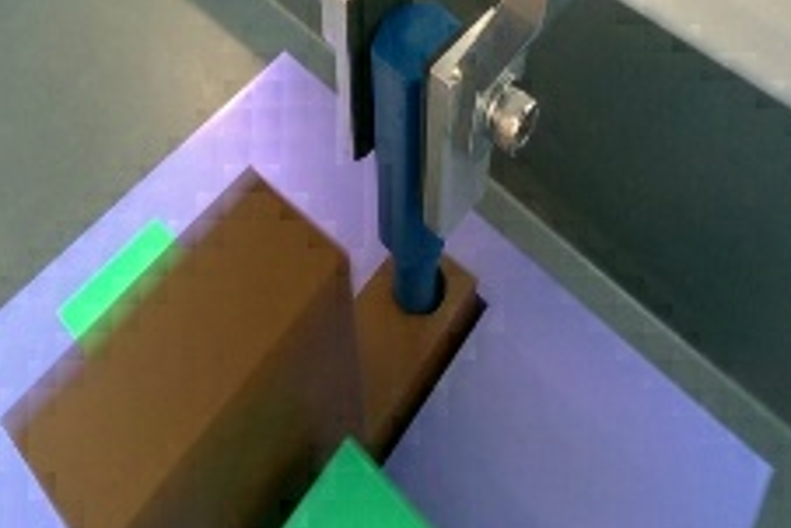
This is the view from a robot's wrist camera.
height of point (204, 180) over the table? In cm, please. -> Roughly 5.3 centimeters
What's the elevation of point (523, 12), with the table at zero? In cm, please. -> Roughly 16.0 centimeters
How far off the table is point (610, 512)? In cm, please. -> Roughly 5.4 centimeters
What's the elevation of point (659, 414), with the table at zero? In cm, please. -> Roughly 5.4 centimeters
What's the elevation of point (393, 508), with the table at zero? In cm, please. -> Roughly 10.8 centimeters
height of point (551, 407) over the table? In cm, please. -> Roughly 5.4 centimeters
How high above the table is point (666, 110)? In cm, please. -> Roughly 6.7 centimeters
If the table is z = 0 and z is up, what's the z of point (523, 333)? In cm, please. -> Roughly 5.4 centimeters
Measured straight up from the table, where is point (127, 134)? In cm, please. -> Roughly 0.0 centimeters
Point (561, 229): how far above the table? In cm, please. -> Roughly 0.0 centimeters
